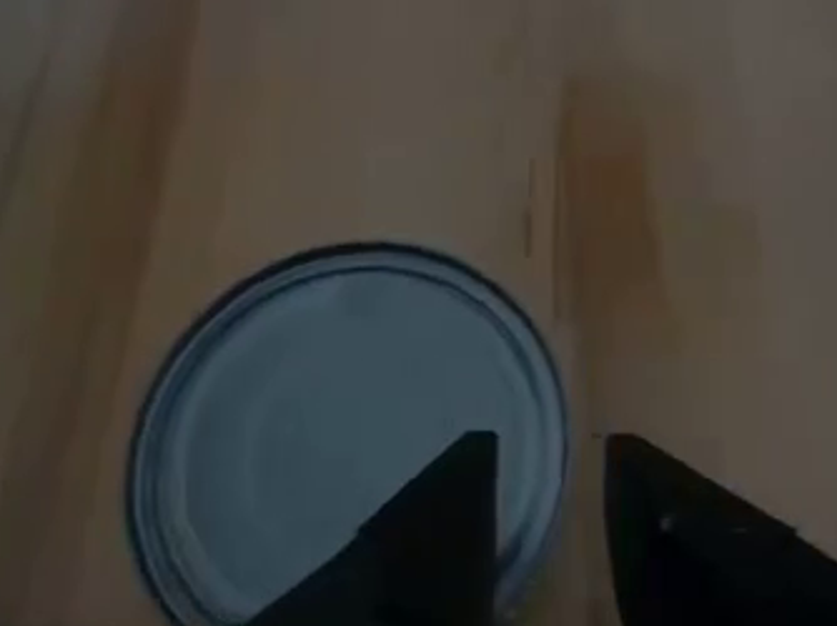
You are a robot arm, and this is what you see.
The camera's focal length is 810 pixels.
In this image, the silver-lidded tin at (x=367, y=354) sits on the gripper's left.
The axial distance from the jaws to the silver-lidded tin is 2 inches.
